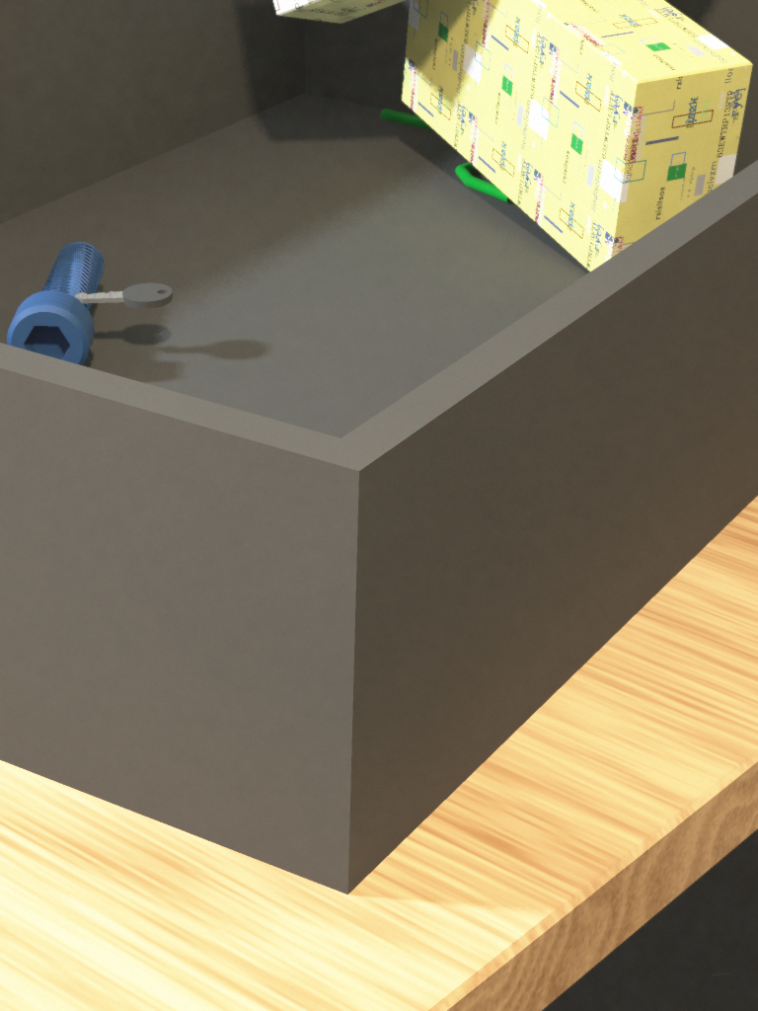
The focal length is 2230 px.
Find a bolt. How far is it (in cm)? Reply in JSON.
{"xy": [59, 308], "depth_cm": 83.0}
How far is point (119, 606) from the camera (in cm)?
57.1
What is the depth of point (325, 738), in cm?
55.1
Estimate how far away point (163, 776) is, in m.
0.59
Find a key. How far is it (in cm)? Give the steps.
Position in the image: (133, 296)
Opposite edges: (75, 296), (172, 296)
Size in the image = 172 - 75 = 97 px
Physical size ≈ 3.8 cm
Distance from the camera = focal length · physical size / size in the image = 2230 · 3.8 / 97 = 87.4 cm
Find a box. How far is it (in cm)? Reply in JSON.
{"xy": [580, 109], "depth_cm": 93.4}
